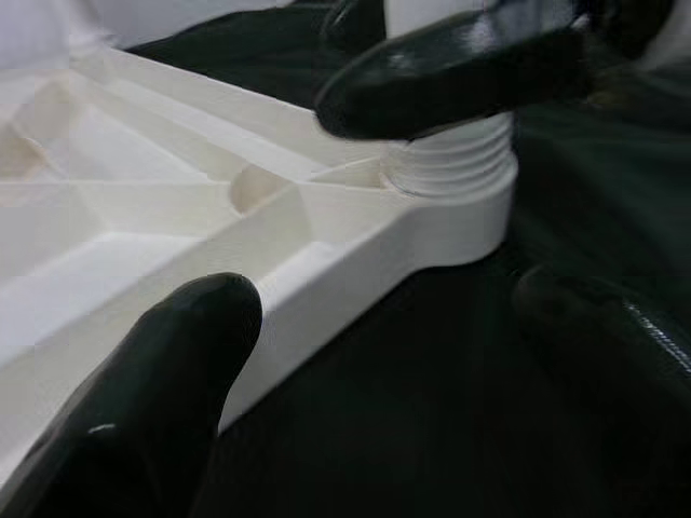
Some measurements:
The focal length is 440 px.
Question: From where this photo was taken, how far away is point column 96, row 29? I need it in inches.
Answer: The depth is 16.3 inches.

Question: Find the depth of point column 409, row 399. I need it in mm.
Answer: Approximately 129 millimetres.

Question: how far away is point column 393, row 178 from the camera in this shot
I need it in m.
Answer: Roughly 0.156 metres.

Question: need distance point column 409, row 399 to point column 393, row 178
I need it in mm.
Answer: The distance is about 75 millimetres.

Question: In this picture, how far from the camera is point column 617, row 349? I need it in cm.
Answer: That's 7.0 centimetres.

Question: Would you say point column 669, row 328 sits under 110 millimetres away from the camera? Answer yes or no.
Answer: Yes

